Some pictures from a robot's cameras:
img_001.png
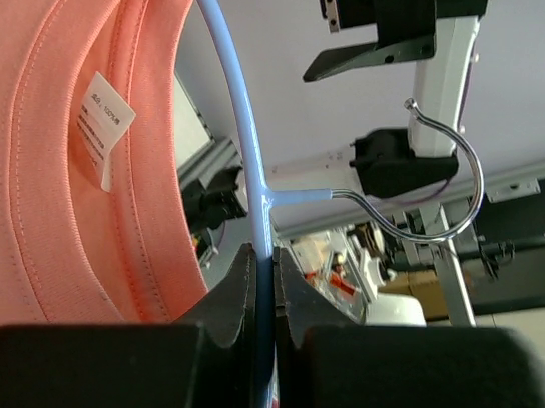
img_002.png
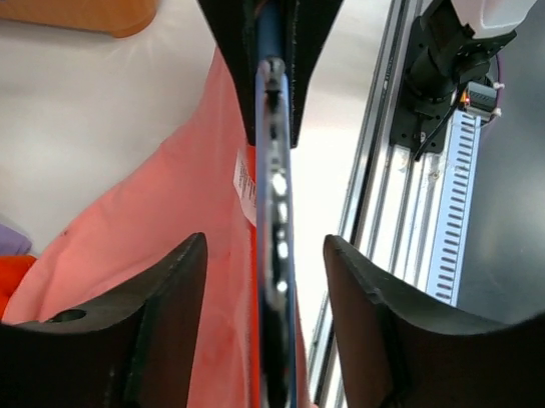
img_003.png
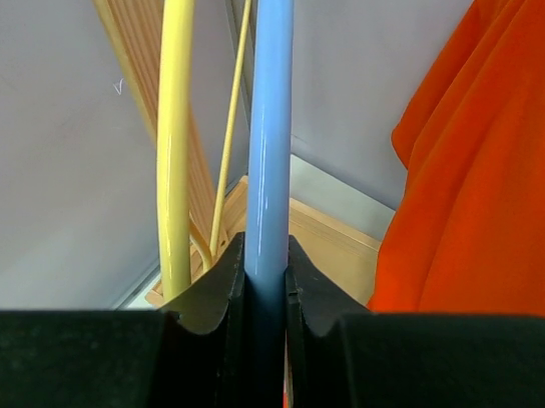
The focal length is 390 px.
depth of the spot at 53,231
45.2 centimetres

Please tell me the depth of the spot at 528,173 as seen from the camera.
23.0 centimetres

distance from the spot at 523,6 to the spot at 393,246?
26.3 centimetres

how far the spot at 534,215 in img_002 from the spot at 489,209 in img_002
6.2 centimetres

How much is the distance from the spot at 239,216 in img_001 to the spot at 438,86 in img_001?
36.0 centimetres

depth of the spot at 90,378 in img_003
3.1 centimetres

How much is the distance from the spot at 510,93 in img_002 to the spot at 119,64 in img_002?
53.4 centimetres

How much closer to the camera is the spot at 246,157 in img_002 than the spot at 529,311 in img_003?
4.0 centimetres

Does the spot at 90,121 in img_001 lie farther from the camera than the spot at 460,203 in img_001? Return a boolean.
false

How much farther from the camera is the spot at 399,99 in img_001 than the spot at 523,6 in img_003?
59.2 centimetres

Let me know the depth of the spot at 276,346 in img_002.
10.6 centimetres

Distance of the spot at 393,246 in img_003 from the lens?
43.1 centimetres

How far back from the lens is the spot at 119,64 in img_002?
49.4 centimetres

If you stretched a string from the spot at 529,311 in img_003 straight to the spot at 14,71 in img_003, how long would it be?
41.9 centimetres

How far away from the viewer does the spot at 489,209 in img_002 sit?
49.7 centimetres

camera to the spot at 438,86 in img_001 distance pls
45.5 centimetres

